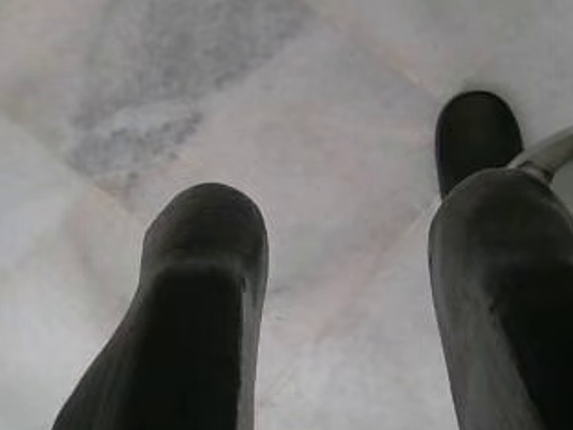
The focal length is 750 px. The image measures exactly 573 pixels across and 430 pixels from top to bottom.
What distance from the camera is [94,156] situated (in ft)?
2.074

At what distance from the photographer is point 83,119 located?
0.629m

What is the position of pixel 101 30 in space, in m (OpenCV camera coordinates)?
(-0.152, -0.153, 0.613)

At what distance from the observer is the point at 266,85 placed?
595 millimetres

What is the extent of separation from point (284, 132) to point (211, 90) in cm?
6.9

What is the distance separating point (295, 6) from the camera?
581 mm

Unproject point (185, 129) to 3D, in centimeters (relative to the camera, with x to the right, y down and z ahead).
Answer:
(-8.2, -7.1, 61.3)

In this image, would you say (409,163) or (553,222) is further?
(409,163)

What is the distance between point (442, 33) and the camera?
0.565 metres

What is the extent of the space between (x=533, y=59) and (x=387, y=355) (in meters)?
0.261

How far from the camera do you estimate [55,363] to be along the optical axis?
671 mm

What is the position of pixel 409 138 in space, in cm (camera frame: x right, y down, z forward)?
(9.6, -6.0, 58.2)

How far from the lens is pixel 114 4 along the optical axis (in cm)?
60.7

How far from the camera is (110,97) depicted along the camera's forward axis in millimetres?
621

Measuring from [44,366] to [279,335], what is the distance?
0.218 metres

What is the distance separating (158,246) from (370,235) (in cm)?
51.2

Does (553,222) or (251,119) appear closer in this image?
(553,222)

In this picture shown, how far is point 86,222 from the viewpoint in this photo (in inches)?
25.33

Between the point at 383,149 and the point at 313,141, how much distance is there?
0.056 metres

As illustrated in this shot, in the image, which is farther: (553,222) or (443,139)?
(443,139)

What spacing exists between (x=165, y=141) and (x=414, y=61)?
0.212 meters
